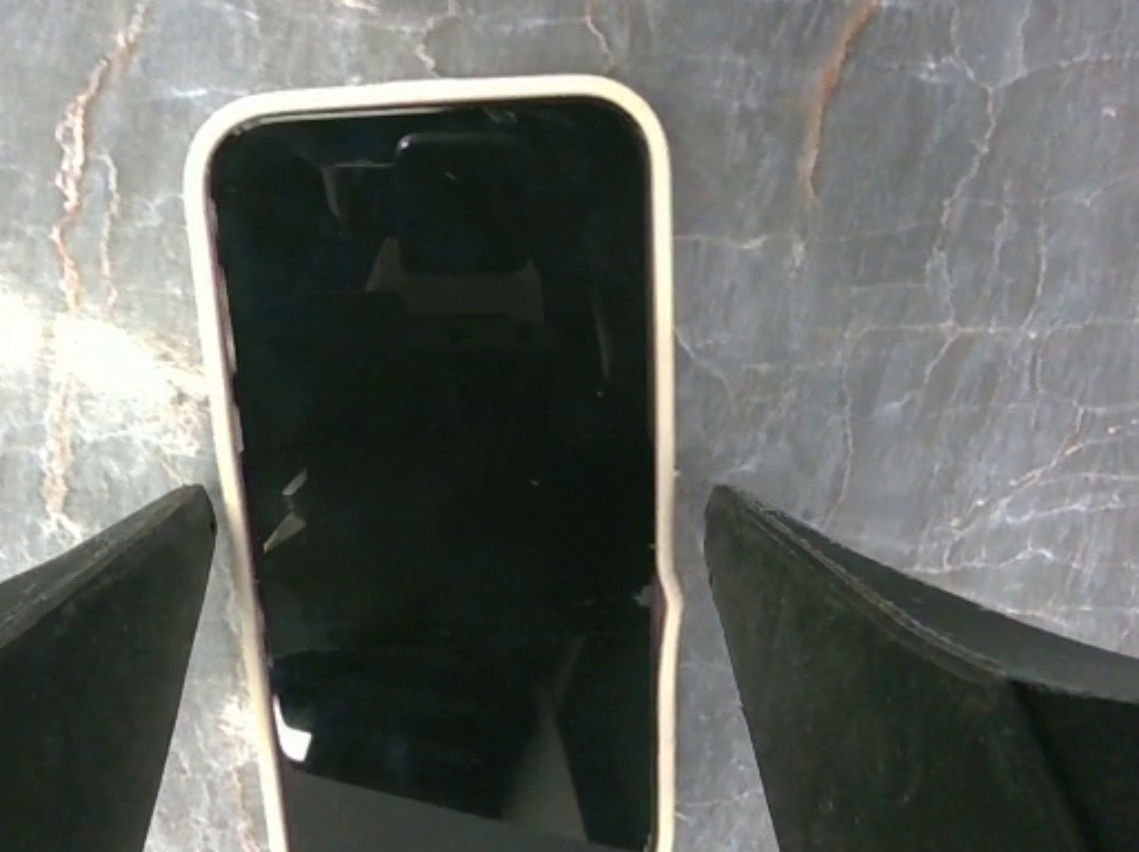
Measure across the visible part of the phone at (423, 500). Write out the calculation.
Physical size ≈ 8.1 cm
Edge pixels: (225, 515), (674, 482)
Apparent size = sqrt((674 - 225)^2 + (515 - 482)^2) = 450 px
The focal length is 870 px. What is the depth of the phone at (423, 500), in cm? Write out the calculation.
Distance = focal length * physical size / apparent size = 870 * 8.1 / 450 = 15.7 cm
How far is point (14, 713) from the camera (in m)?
0.09
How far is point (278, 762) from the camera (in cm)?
16.4
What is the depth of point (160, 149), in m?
0.14
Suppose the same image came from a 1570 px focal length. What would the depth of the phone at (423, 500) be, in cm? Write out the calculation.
Distance = focal length * physical size / apparent size = 1570 * 8.1 / 450 = 28.3 cm
